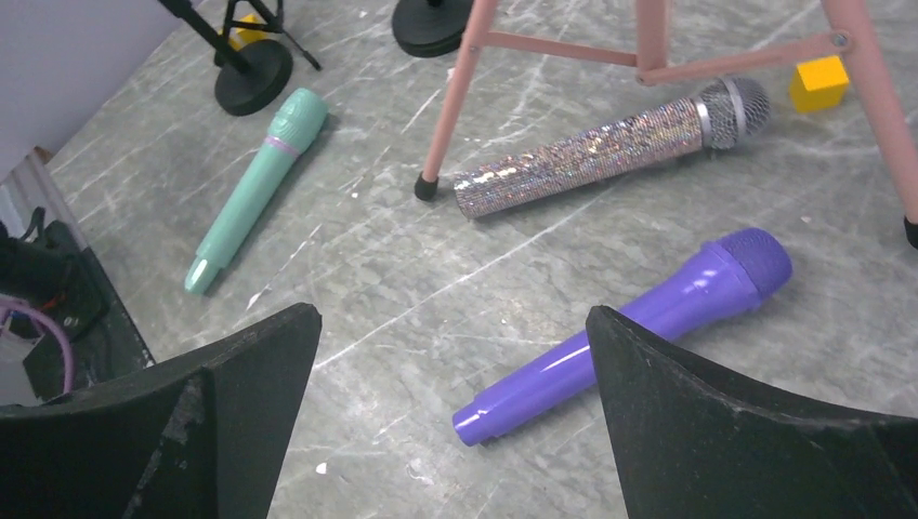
<question>I need the approach-axis distance from the fingertips to the music stand located at (849, 40). Measure in centimeters. Reply in plain English.</question>
<answer>About 13.7 centimeters, forward only.</answer>
<question>would 4 centimeters of forward travel leave the gripper short of the purple microphone located at (737, 270)
Answer yes or no.</question>
<answer>yes</answer>
<question>How far is the glittery microphone located at (712, 119) from the end of the gripper fingers in centimeters? Reply in plain English.</question>
<answer>The gap is 26.8 centimeters.</answer>
<question>Relative to the gripper, how far over to the left or right is the music stand located at (849, 40) in centimeters? Reply in plain English.</question>
<answer>Around 18.4 centimeters to the right.</answer>
<question>hmm, the purple microphone located at (737, 270)... left of my hand or right? Reply in plain English.</question>
<answer>Going by the photo, right.</answer>
